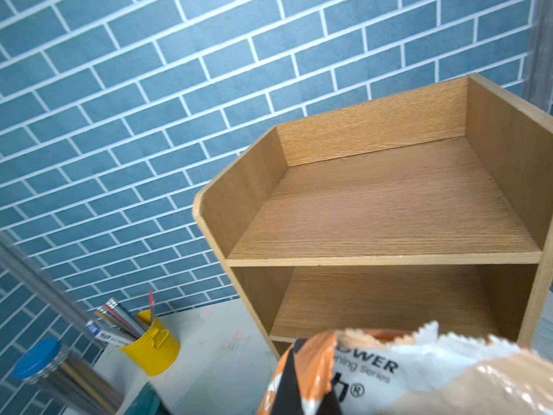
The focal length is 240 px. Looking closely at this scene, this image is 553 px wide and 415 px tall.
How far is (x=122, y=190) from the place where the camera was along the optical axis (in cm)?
59.0

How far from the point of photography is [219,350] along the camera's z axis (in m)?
0.605

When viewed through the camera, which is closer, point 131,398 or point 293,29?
point 293,29

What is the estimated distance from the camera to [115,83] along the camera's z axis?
1.591 ft

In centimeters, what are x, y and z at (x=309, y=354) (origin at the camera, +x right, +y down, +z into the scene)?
(1.1, 4.6, 7.9)

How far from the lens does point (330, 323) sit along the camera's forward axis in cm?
35.6

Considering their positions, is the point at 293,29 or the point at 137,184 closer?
the point at 293,29

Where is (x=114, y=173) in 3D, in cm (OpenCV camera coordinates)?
(-35.0, -6.8, 57.0)

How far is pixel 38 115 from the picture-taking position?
521 millimetres

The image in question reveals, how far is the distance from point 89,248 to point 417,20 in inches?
34.08

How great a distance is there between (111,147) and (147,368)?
478mm

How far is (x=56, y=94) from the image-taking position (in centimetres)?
50.1

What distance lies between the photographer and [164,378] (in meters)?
0.597

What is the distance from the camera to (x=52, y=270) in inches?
28.04

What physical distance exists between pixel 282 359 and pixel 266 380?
506 mm

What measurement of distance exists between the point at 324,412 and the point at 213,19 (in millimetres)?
515

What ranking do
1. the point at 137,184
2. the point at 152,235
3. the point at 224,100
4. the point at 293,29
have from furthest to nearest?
the point at 152,235 > the point at 137,184 > the point at 224,100 > the point at 293,29

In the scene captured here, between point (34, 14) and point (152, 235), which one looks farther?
point (152, 235)

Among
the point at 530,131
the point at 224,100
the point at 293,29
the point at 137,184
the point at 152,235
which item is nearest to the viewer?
the point at 530,131

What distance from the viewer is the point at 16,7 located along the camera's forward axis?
443 mm

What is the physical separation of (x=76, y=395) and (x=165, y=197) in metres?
0.410

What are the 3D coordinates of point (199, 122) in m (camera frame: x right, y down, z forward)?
(-0.151, -0.158, 0.509)

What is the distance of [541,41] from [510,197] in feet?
1.285
